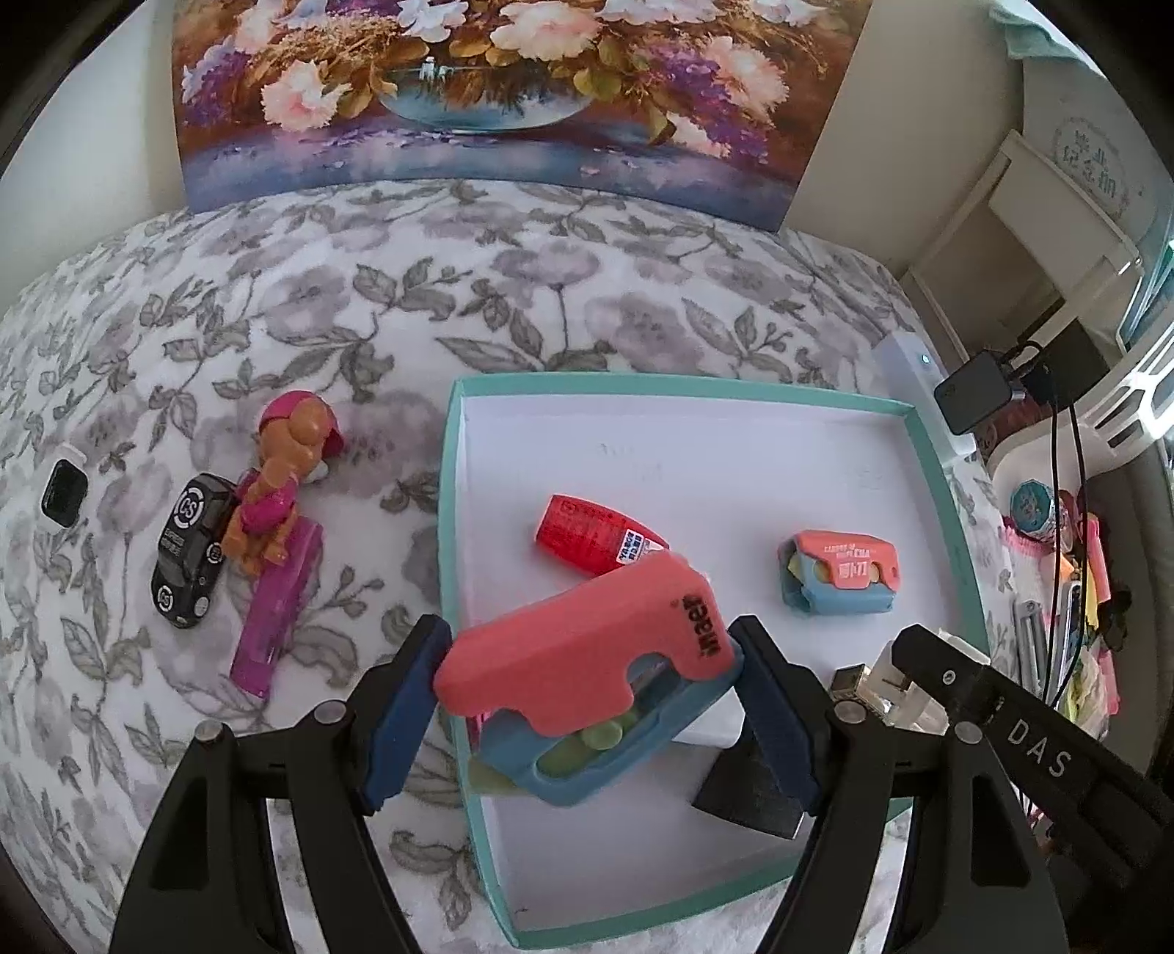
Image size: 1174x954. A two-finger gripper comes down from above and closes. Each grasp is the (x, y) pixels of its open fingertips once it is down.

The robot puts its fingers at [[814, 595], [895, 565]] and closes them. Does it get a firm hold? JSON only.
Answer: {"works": false, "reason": "finger_hits_object"}

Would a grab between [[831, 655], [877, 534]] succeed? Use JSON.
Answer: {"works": false, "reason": "blocked"}

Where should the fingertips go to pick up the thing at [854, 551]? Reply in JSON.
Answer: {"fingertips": [[779, 522], [879, 636]]}

